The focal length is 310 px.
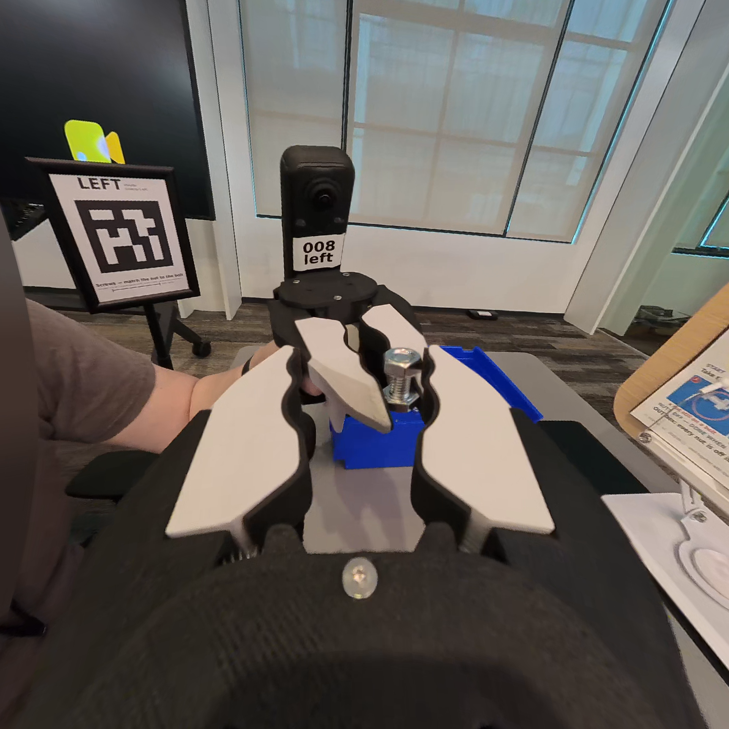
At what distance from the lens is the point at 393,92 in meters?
2.29

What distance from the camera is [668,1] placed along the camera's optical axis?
7.120ft

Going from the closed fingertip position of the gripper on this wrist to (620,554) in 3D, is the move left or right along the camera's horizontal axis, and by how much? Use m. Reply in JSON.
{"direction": "right", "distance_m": 0.049}

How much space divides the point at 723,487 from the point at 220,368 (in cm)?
205.4

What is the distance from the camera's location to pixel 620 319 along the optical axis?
303.3 centimetres

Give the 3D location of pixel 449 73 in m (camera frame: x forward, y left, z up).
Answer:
(2.272, -0.633, 2.165)

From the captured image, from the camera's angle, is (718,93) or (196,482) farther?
(718,93)

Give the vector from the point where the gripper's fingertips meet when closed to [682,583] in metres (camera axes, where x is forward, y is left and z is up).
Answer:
(0.203, -0.363, -0.256)

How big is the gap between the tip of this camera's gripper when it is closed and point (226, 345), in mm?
2263

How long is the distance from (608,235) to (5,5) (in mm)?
3819

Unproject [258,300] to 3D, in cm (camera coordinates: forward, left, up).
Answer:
(291.7, 100.8, 60.6)

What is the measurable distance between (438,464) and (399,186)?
2.99 metres

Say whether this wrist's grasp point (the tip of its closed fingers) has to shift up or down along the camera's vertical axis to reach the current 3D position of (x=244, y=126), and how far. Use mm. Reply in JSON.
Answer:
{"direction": "up", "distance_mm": 1730}

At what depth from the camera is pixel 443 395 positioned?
0.10 metres

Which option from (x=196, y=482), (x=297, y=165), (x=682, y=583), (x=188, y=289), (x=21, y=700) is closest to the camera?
(x=196, y=482)

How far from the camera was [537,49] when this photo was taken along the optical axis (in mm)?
2245

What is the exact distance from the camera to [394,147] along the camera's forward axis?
247.2cm

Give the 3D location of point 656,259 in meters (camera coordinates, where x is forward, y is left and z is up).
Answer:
(2.709, -2.584, 0.930)

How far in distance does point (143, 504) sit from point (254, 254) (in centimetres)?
294.9

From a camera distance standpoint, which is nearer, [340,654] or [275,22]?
[340,654]

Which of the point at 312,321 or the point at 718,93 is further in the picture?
the point at 718,93

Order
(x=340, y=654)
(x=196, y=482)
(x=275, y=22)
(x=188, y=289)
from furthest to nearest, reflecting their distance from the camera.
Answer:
1. (x=275, y=22)
2. (x=188, y=289)
3. (x=196, y=482)
4. (x=340, y=654)

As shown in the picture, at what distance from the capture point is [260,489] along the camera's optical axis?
6.8cm

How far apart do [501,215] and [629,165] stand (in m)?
1.09

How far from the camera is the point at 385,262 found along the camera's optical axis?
112.60 inches

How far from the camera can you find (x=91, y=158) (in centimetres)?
108.5

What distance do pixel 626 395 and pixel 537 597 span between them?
0.47m
